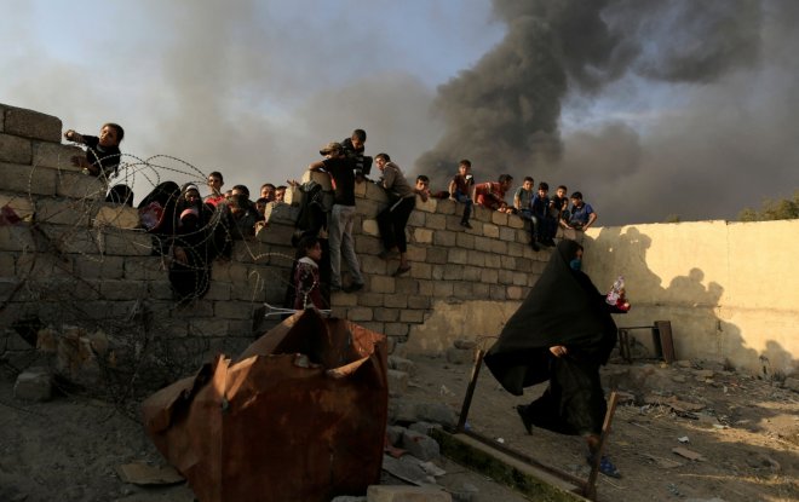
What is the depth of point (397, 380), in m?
5.820
